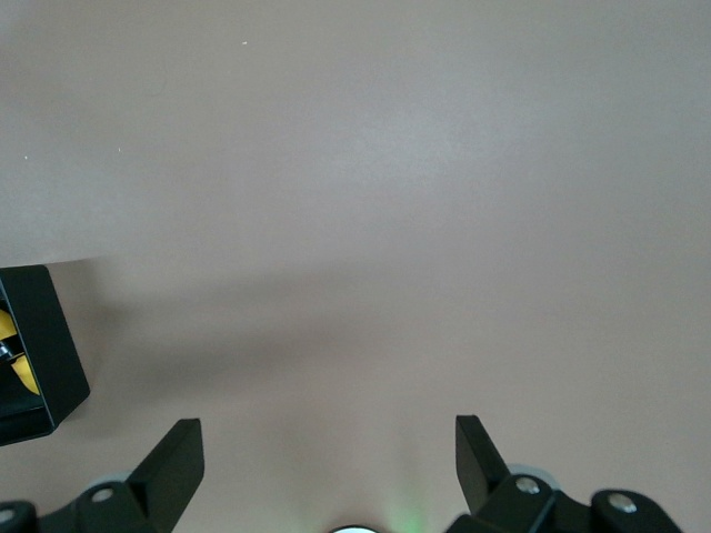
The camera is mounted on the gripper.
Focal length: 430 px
[INFO] the spot at x=113, y=171 camera distance: 25 inches
[INFO] distance the spot at x=511, y=136 to the spot at x=113, y=171: 23 inches
[INFO] camera range to the spot at x=137, y=166: 25 inches
[INFO] the spot at x=524, y=282–the spot at x=344, y=485 distance: 18 inches
[INFO] 3D dist the spot at x=636, y=491 to the spot at x=137, y=166: 38 inches
[INFO] more distant: the spot at x=636, y=491 or the spot at x=511, y=136: the spot at x=636, y=491
[INFO] depth to the spot at x=191, y=149: 25 inches
[INFO] camera-to-spot at x=524, y=282 distance: 26 inches
